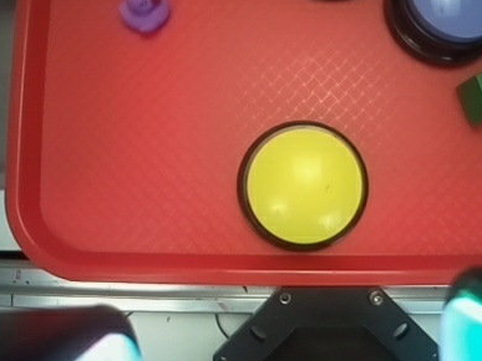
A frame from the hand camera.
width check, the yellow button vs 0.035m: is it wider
Yes.
